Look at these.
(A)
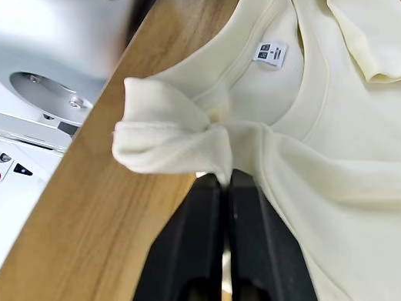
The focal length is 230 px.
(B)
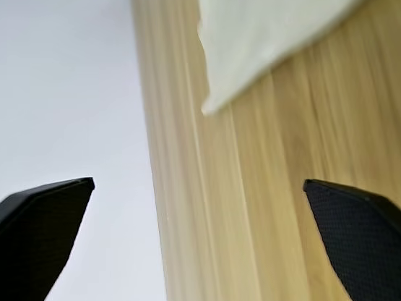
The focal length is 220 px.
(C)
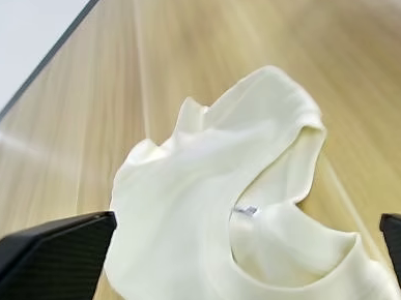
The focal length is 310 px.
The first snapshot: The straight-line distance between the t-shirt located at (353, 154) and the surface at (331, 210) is 46 mm.
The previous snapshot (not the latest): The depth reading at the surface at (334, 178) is 146 mm.
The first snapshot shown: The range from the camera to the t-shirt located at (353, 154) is 141 mm.
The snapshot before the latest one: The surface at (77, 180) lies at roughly 84 mm from the camera.
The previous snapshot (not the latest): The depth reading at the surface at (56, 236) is 68 mm.
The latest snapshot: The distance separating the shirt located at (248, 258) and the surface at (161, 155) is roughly 158 mm.
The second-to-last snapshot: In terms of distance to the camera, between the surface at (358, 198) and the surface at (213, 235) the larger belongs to the surface at (213, 235).
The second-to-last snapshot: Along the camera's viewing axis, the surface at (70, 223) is 76 mm out.
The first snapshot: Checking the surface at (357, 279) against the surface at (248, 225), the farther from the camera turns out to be the surface at (357, 279).
